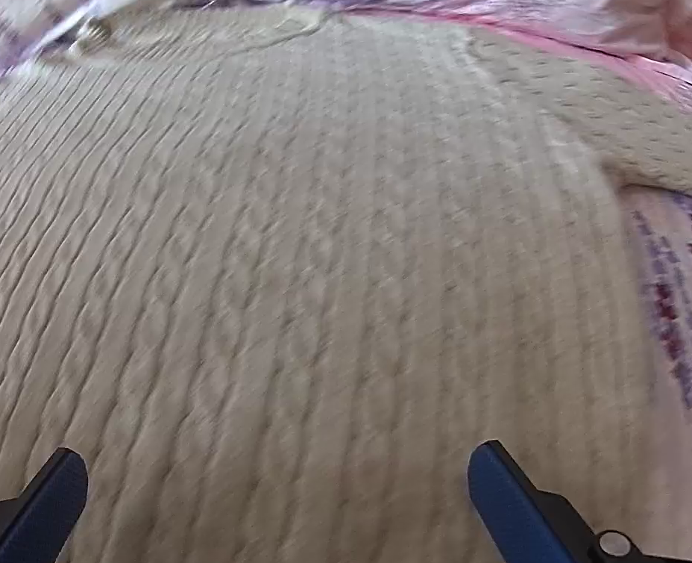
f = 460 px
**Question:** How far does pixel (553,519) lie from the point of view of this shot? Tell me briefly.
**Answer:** Pixel (553,519) is at a depth of 75 mm.

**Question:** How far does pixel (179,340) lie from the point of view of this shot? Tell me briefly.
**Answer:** Pixel (179,340) is at a depth of 147 mm.

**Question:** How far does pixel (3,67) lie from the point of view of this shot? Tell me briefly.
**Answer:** Pixel (3,67) is at a depth of 330 mm.

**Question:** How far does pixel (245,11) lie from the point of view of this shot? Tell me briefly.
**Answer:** Pixel (245,11) is at a depth of 332 mm.

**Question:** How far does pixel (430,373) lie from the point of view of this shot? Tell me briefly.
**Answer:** Pixel (430,373) is at a depth of 141 mm.

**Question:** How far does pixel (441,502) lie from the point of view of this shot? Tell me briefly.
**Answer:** Pixel (441,502) is at a depth of 117 mm.

